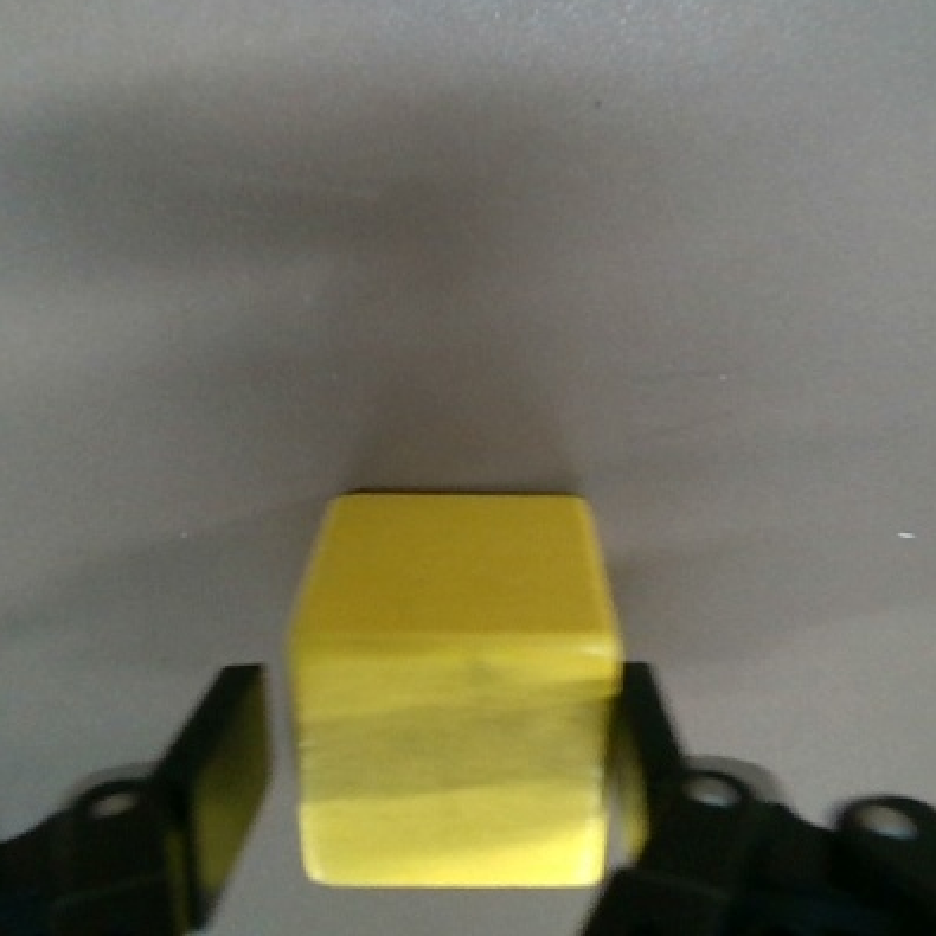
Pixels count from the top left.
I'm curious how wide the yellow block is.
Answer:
50 millimetres
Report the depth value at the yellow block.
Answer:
142 millimetres
